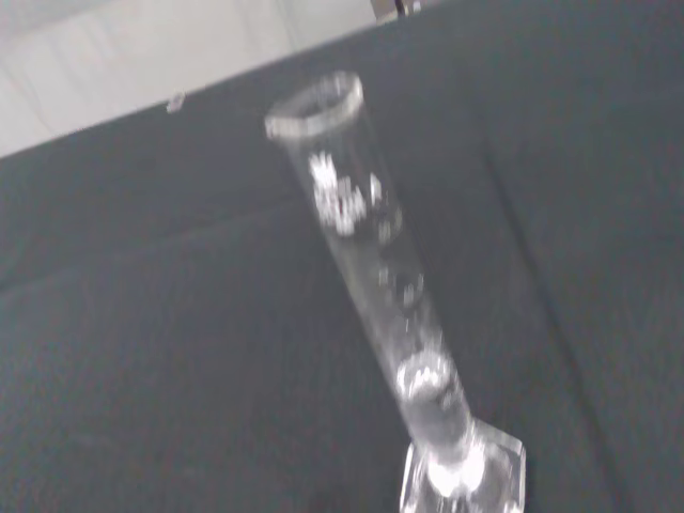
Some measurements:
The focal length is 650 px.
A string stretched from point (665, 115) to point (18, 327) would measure 53 cm.
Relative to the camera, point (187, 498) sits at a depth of 36 cm.
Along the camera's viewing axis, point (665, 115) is 47 cm out.
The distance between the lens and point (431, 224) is 46 cm.
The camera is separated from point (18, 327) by 55 cm.
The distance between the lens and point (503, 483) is 30 cm.
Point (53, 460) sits 41 cm from the camera.
